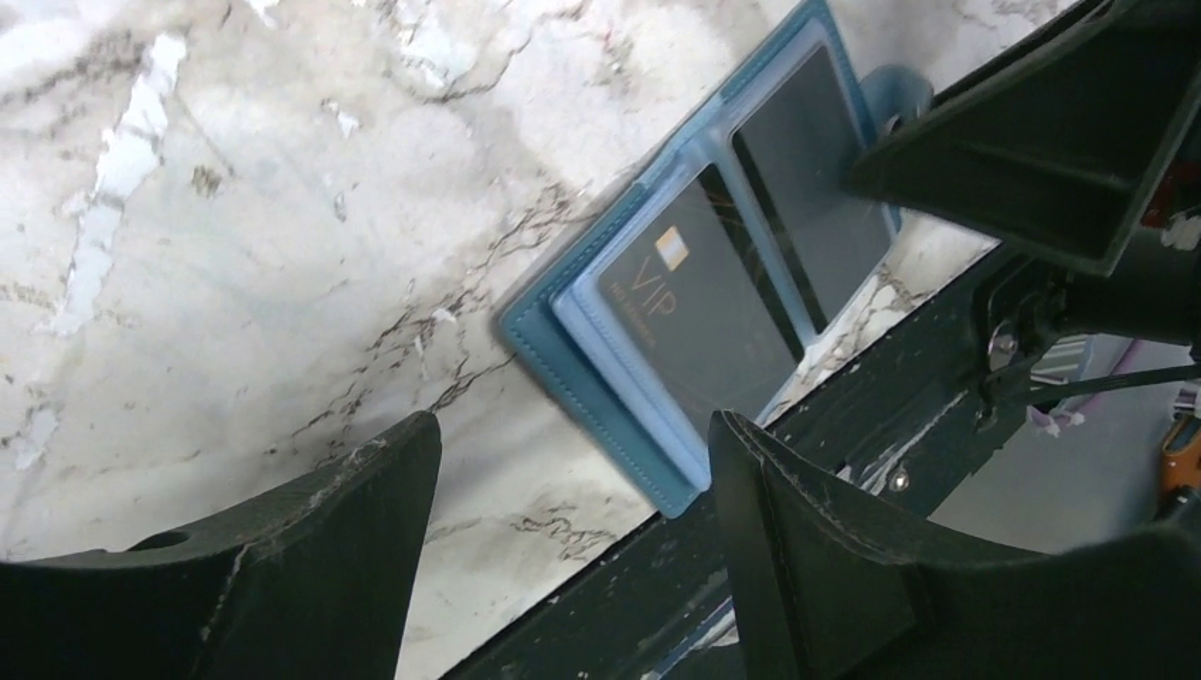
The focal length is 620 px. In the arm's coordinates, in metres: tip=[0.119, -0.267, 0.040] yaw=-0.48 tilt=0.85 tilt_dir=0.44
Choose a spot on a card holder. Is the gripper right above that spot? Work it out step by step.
Card holder: at (581, 350)
Spot straight below the gripper: (518, 393)
Error right in the picture ≈ 0.018 m
Error up in the picture ≈ 0.011 m
Picture right, in the arm's axes = (cos(yaw), sin(yaw)) = (cos(-0.48), sin(-0.48)) = (0.887, -0.462)
Picture up, in the arm's axes = (-sin(yaw), cos(yaw)) = (0.462, 0.887)
Move = error right · picture right + error up · picture up = 0.018 · (0.887, -0.462) + 0.011 · (0.462, 0.887) = (0.021, 0.001) m
New position = tip + move = (0.119, -0.267) + (0.021, 0.001) = (0.140, -0.266) m
Length of the move = √(0.021² + 0.001²) = 0.021 m
Lined up (within 0.02 m)? 0.021 ≥ 0.02, so no
